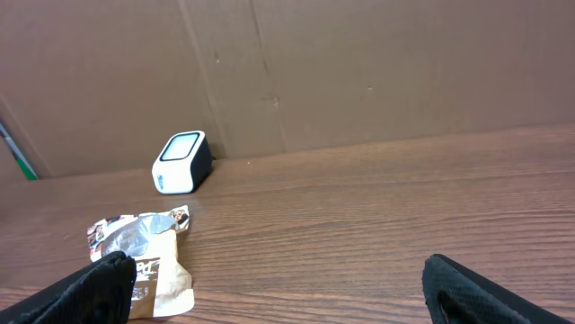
### Which of these is closer to the viewer: the spot at pixel (62,134) or the spot at pixel (325,66)?
spot at pixel (325,66)

### Let me know the depth of the spot at pixel (423,55). Report lengths in inches. Roughly is fine. Leave out the unit.
20

### Determine the distance from the spot at pixel (62,134) to the spot at pixel (423,55). Report lengths in inches. Roughly is fine. Leave out the unit.
36

### How much is the distance from the spot at pixel (325,66) to the spot at pixel (417,278) (inches)? Roughly is fine. Leave out the unit.
16

### Tell me which of the spot at pixel (417,278) and the spot at pixel (30,114) sits nearer to the lens.
spot at pixel (417,278)

